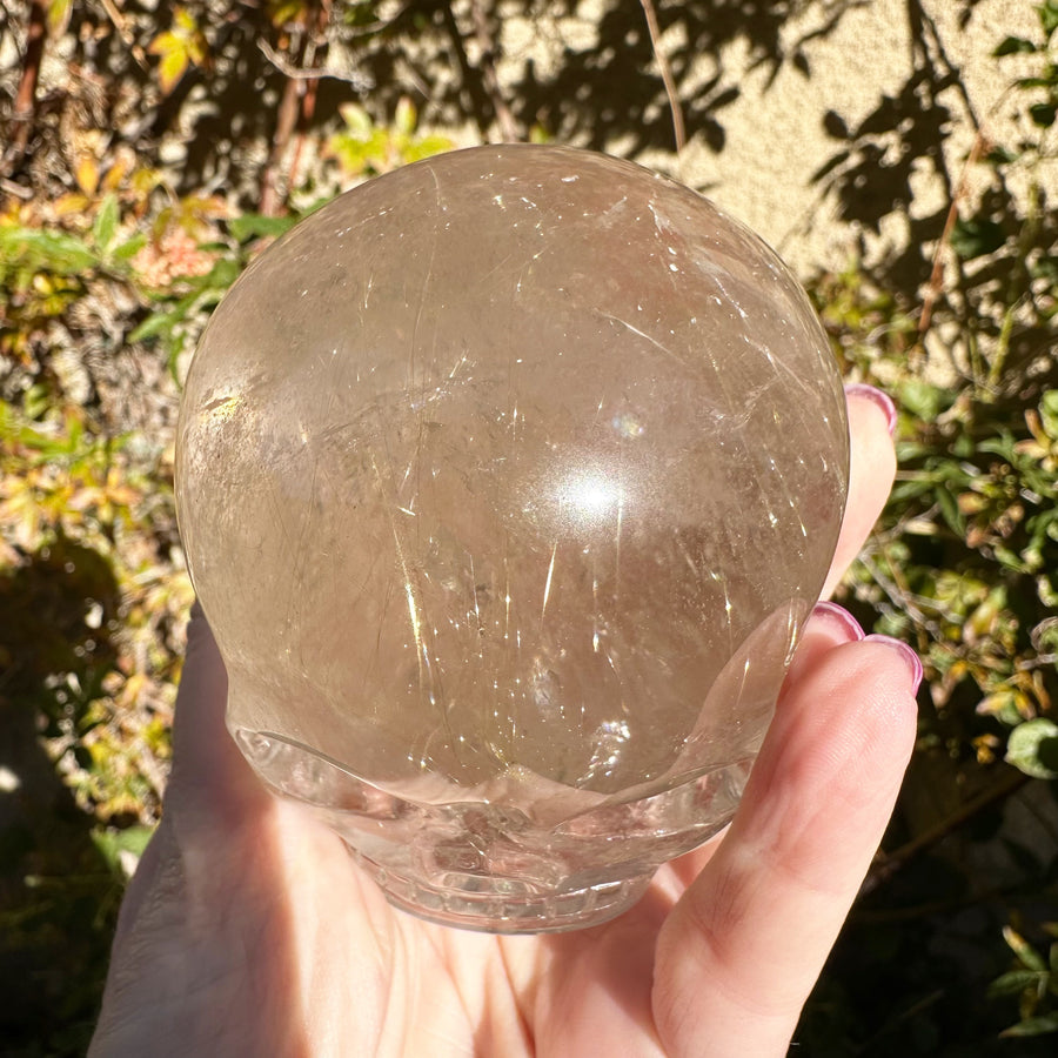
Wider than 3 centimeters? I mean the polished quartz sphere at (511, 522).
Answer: yes
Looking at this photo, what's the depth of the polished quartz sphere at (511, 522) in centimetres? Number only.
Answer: 18.6
